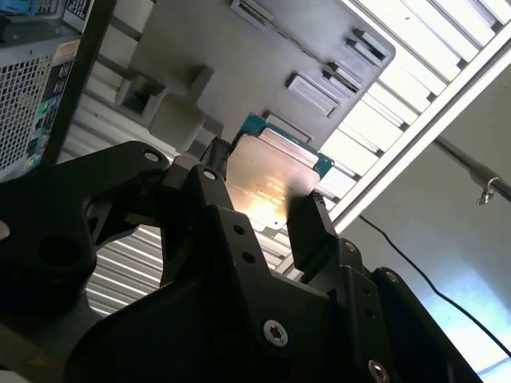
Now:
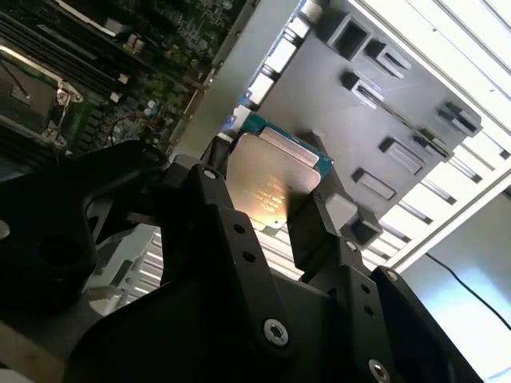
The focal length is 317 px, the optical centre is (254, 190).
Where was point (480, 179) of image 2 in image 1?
[407, 126]
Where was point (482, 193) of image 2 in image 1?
[411, 143]
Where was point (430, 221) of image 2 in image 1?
[359, 178]
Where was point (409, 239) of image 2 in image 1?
[339, 199]
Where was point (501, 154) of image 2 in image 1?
[428, 97]
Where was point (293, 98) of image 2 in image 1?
[178, 24]
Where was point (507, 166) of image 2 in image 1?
[435, 109]
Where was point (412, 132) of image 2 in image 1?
[320, 65]
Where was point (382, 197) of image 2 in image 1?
hidden
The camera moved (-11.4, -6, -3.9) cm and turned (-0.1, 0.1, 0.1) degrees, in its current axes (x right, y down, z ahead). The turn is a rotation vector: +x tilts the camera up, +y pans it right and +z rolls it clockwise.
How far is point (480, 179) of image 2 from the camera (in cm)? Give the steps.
In image 1: (407, 126)
Lens distortion: small
Without the rotation = (407, 126) rotated by (0.1, -0.1, -0.1) degrees = (406, 125)
Parallax in x = 406 - 480 = -74 px
Pixels from centre = 406 - 254 = 152 px
Depth = (focal length * move right - pixels from centre * move ahead) / parallax = (317 * (-11.4) - 152 * (-3.9)) / (-74) = (-3613.8 - (-592.8)) / (-74) = -3021 / (-74) = 40.8 cm
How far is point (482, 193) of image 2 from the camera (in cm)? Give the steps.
In image 1: (411, 143)
Lens distortion: small
Without the rotation = (411, 143) rotated by (0.1, -0.1, -0.1) degrees = (410, 142)
Parallax in x = 410 - 482 = -72 px
Pixels from centre = 410 - 254 = 156 px
Depth = (focal length * move right - pixels from centre * move ahead) / parallax = (317 * (-11.4) - 156 * (-3.9)) / (-72) = (-3613.8 - (-608.4)) / (-72) = -3005.4 / (-72) = 41.7 cm
